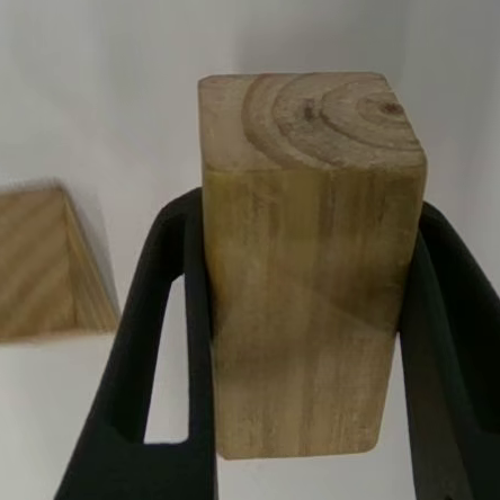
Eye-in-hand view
(1) Guess the length of the wooden block @ column 313, row 159.
Solution: 6.4 centimeters
(2) For the wooden block @ column 313, row 159, is its width over 1 centimeter?
Solution: Yes
(3) How far away does the wooden block @ column 313, row 159 sit from the point where this was shot?
Solution: 9.6 centimeters
